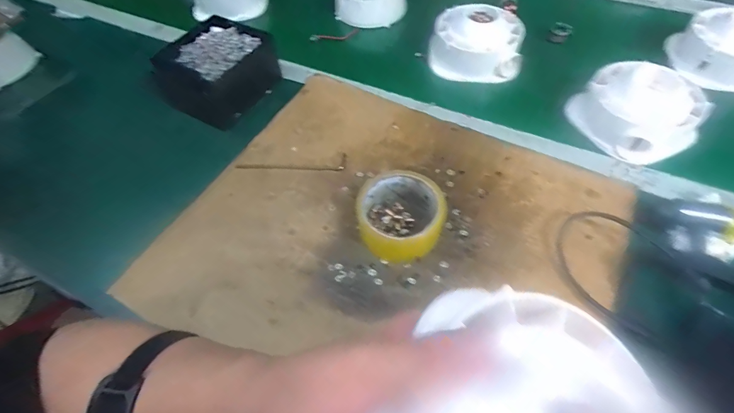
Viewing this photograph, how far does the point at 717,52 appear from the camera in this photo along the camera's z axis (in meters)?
0.505

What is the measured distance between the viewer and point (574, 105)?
0.500 m

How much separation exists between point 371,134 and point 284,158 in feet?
0.394

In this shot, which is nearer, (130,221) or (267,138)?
(267,138)

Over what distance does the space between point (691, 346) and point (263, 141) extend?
501mm

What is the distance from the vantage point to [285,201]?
16.88 inches

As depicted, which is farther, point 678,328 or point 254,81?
point 254,81

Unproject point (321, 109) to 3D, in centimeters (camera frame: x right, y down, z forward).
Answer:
(-6.4, -13.5, 50.2)

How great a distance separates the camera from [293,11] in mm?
791

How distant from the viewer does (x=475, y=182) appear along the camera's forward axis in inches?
17.21

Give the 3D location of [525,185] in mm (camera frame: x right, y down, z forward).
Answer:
(190, -25, 430)

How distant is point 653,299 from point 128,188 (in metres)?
0.765

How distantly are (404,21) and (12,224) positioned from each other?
0.826 metres

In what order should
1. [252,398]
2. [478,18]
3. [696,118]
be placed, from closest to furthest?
[252,398] < [696,118] < [478,18]

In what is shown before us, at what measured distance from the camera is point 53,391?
24.0cm

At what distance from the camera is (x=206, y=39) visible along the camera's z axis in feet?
1.681

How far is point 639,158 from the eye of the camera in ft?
1.470

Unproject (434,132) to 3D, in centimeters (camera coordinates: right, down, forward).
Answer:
(8.8, -9.7, 47.5)

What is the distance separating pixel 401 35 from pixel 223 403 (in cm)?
81.3

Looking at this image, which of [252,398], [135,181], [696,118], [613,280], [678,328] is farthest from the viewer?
[135,181]

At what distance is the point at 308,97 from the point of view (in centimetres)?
51.5

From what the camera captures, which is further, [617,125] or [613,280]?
[617,125]

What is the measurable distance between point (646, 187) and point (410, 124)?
0.959ft
